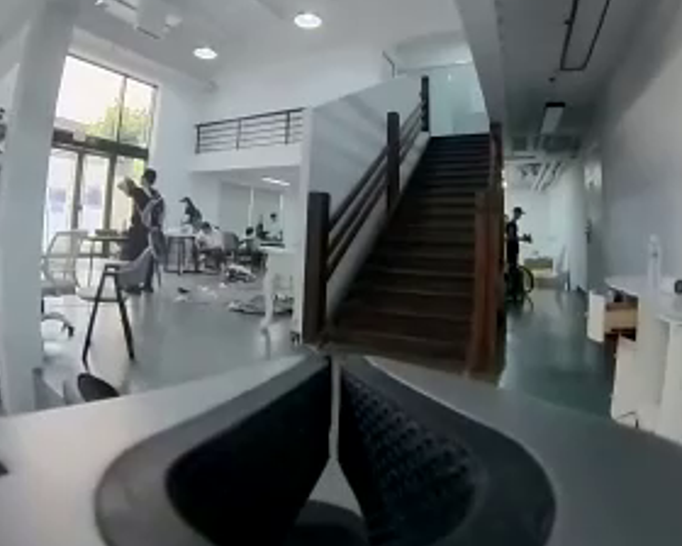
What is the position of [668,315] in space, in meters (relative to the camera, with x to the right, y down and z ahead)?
(1.094, 0.202, 1.033)

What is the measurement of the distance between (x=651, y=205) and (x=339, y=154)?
281.6 centimetres

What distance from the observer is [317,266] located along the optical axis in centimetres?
310.7

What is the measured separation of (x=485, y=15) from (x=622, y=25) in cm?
133.8

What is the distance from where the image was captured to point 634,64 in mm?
2202

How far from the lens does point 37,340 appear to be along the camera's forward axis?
207.8 centimetres

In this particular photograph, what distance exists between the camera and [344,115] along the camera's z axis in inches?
141.83

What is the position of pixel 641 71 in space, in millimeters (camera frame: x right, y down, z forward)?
(2378, -1421, 2094)

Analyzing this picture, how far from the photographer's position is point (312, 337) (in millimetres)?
3217

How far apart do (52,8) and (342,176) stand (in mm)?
2866

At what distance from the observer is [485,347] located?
2.607 m

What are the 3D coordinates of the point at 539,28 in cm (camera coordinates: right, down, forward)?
(160.8, -185.4, 226.6)

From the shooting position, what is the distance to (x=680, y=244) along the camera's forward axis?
1.865 meters

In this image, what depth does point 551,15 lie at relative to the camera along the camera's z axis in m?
2.074

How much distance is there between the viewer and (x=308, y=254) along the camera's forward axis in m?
3.094

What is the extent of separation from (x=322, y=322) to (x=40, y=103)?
2.713m
